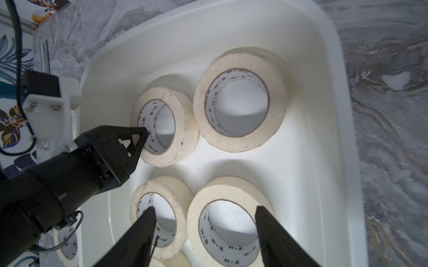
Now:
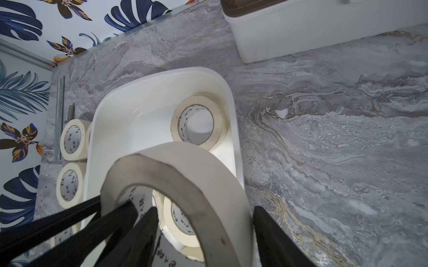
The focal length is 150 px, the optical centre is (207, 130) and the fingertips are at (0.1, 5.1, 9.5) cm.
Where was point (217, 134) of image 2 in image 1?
[277, 119]
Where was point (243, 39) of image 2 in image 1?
out of view
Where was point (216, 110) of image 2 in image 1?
[273, 75]
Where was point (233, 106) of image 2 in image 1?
[339, 56]
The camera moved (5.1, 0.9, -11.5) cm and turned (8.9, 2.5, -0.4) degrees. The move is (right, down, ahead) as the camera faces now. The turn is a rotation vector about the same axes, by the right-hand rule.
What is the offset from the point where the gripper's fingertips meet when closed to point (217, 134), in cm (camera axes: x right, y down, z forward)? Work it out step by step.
In image 1: (277, 119)
Lens distortion: small
Without the rotation = (277, 119) rotated by (-8.9, -2.5, 0.4) degrees = (269, 143)
Shift in x = 269 - 217 = 52 px
Pixels from centre = 269 - 207 = 62 px
Depth = (focal length × move right - pixels from centre × move ahead) / shift = (150 × 5.1 - 62 × (-11.5)) / 52 = (765 - (-713)) / 52 = 1478 / 52 = 28.4 cm
Right of the camera = (x - centre x) × depth / focal length = (217 - 207) × 28.4 / 150 = 1.9 cm
Down from the camera = (y - centre y) × depth / focal length = (134 - 130) × 28.4 / 150 = 0.8 cm
From the fingertips = (right, down, depth) - fingertips = (1.9, 0.8, 28.4) - (0.1, 5.1, 9.5) = (1.8, -4.3, 18.9) cm
Between the fingers? no
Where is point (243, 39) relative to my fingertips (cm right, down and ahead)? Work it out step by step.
In image 1: out of view, so can't triangulate
Depth by eye ≈ 24.6 cm
Right of the camera ≈ 5.9 cm
Down from the camera ≈ -14.1 cm
From the fingertips = (right, down, depth) - fingertips = (5.9, -14.1, 24.6) - (0.1, 5.1, 9.5) = (5.8, -19.2, 15.1) cm
Between the fingers? no
